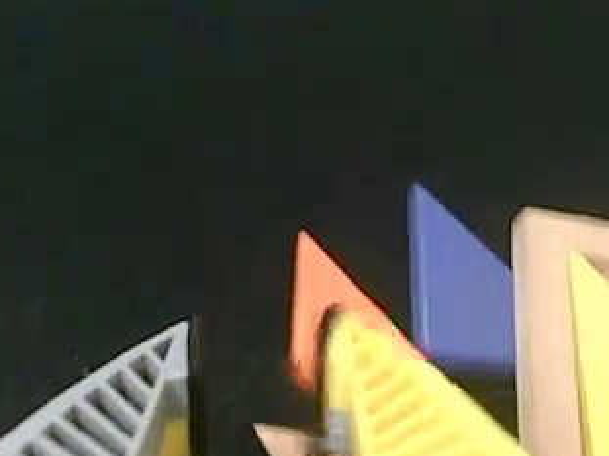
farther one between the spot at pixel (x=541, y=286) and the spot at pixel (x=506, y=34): The spot at pixel (x=506, y=34).
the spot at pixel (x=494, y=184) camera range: 24.0 centimetres.
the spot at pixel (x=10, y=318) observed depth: 20.1 centimetres.
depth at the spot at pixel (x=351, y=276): 21.9 centimetres.
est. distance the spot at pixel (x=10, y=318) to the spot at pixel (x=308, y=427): 7.2 centimetres.
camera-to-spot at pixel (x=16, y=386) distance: 19.2 centimetres.
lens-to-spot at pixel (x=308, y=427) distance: 19.6 centimetres.
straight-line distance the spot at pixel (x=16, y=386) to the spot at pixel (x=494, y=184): 13.1 centimetres.
